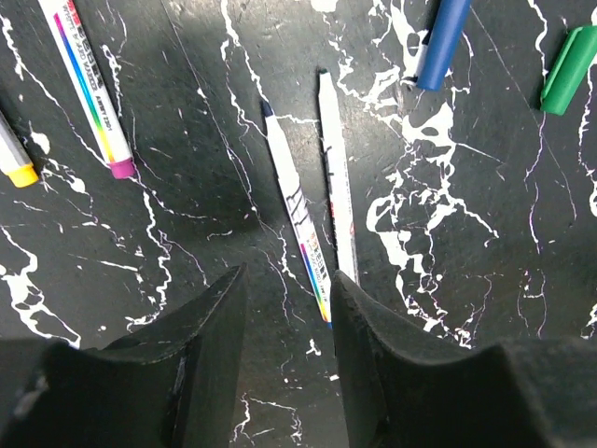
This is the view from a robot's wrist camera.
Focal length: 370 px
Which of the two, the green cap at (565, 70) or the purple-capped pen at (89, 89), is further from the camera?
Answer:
green cap
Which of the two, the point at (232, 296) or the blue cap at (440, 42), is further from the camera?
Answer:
blue cap at (440, 42)
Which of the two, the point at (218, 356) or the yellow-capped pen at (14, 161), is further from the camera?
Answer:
yellow-capped pen at (14, 161)
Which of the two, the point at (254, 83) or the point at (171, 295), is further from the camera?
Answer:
point at (171, 295)
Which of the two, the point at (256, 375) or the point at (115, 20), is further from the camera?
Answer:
point at (256, 375)
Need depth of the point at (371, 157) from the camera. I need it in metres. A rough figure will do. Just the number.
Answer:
0.18
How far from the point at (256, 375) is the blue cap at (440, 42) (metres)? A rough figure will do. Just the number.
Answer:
0.21
